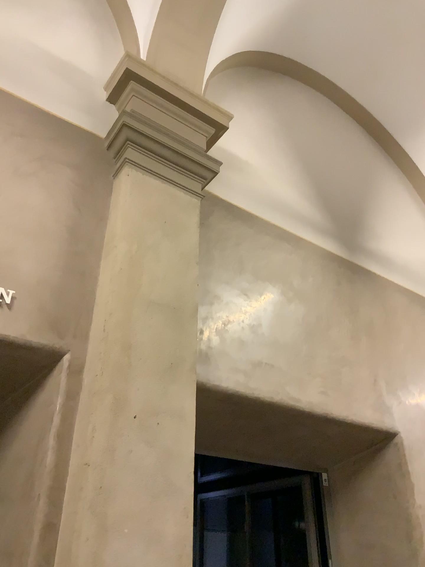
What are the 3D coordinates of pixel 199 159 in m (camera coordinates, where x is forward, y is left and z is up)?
(3.17, 0.08, 0.79)

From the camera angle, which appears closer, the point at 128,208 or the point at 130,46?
the point at 128,208

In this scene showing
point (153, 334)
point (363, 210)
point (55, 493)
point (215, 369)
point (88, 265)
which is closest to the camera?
point (55, 493)

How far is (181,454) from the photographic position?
7.15ft

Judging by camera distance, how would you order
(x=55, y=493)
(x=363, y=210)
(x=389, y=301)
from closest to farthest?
(x=55, y=493), (x=389, y=301), (x=363, y=210)

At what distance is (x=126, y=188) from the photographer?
2760mm

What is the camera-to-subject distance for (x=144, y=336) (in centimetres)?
235

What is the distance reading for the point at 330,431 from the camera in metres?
3.30

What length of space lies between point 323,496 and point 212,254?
2078mm

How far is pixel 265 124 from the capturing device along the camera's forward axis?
14.5ft

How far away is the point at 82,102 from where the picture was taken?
10.1 feet

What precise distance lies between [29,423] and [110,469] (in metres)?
0.52

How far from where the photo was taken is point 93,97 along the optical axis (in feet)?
10.4

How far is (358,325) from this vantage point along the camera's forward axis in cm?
384

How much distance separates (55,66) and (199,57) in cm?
114

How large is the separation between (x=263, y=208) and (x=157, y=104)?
3.79 feet

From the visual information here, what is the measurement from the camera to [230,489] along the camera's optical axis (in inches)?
170

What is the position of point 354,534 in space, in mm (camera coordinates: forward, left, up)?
(3406, -1029, -1846)

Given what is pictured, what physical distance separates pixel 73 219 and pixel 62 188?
0.20m

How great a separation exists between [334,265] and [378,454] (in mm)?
1517

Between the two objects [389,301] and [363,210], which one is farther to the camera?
[363,210]

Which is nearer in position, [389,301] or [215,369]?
[215,369]

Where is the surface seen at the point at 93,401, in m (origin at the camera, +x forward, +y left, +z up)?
(2.16, 0.54, -0.56)
